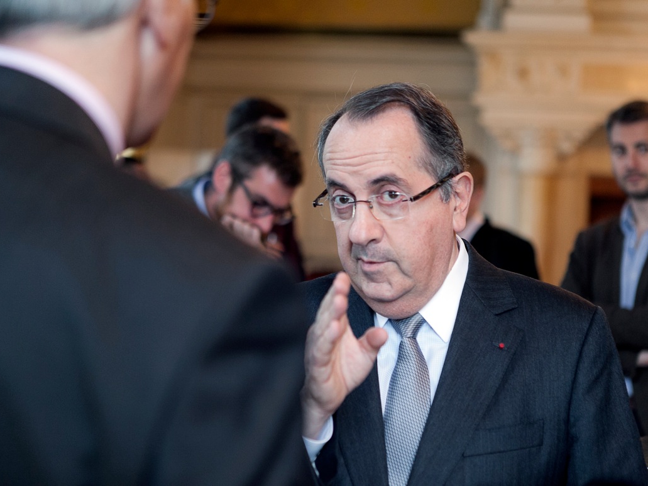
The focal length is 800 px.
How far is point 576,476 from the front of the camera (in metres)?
1.66

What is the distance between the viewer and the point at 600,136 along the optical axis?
6682mm

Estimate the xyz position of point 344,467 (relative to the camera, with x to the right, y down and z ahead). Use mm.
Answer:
(42, 452, 1610)

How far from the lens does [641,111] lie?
366cm

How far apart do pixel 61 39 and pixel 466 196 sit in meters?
1.29

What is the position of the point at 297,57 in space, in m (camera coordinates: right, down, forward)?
(-0.24, -1.67, 7.19)

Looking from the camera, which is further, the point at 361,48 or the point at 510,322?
the point at 361,48

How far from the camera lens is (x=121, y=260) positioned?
27.4 inches

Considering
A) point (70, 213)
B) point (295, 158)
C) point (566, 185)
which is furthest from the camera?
point (566, 185)

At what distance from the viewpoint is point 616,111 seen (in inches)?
148

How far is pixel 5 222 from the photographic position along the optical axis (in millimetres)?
694

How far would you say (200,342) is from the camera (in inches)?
26.6

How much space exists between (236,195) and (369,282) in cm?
177

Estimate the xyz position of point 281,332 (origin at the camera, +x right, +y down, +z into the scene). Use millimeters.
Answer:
(-39, 82, 730)

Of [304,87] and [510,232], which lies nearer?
[510,232]

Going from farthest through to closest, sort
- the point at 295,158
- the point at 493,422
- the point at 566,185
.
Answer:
the point at 566,185
the point at 295,158
the point at 493,422

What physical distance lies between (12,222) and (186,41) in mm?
303

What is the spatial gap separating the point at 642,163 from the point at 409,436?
2434mm

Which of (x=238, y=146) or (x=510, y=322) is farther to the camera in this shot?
(x=238, y=146)

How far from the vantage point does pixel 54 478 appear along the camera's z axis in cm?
69

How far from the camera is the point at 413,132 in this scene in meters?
1.78

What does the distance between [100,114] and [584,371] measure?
49.8 inches

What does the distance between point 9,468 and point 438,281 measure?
4.07 ft
